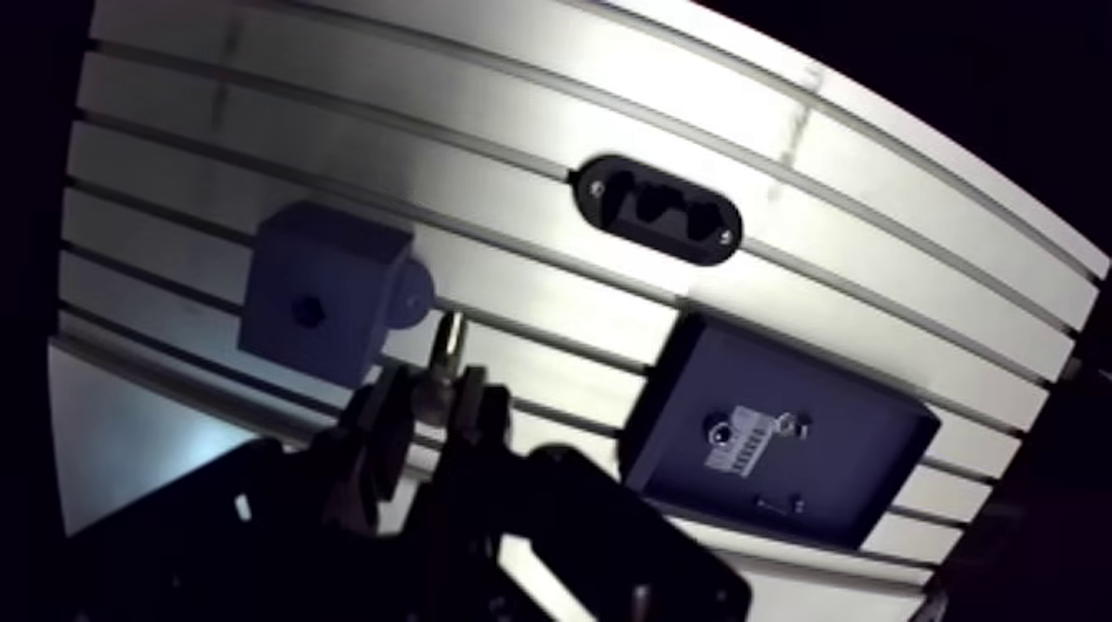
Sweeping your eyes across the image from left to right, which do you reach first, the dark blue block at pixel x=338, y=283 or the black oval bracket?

the dark blue block

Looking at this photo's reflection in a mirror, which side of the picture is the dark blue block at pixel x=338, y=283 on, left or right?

right

